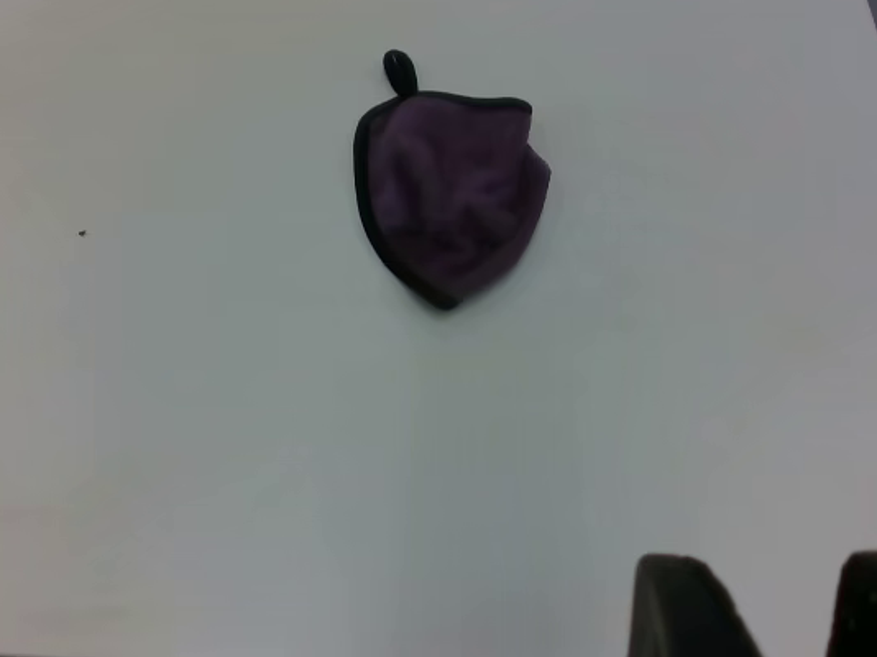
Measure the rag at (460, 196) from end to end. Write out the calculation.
Real size: about 12.3 cm
Endpoints: (353, 154), (536, 227)
Apparent size = sqrt((536 - 353)^2 + (227 - 154)^2) = 197 px
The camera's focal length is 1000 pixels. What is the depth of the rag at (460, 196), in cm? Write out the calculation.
Depth = focal length * real size / apparent size = 1000 * 12.3 / 197 = 62.4 cm
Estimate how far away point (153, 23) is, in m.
0.675
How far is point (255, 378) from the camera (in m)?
0.537
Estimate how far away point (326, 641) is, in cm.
46.6
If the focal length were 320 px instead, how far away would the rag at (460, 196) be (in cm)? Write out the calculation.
Depth = focal length * real size / apparent size = 320 * 12.3 / 197 = 20.0 cm
